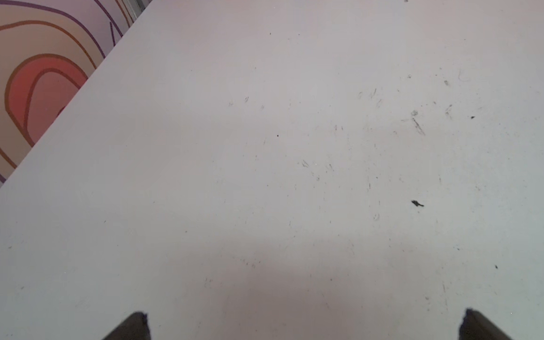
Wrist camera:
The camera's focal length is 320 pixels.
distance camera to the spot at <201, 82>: 299 mm.
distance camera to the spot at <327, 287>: 171 mm.
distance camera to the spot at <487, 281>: 156 mm.
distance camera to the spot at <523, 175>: 183 mm.
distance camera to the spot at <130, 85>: 315 mm.
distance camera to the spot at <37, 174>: 264 mm.
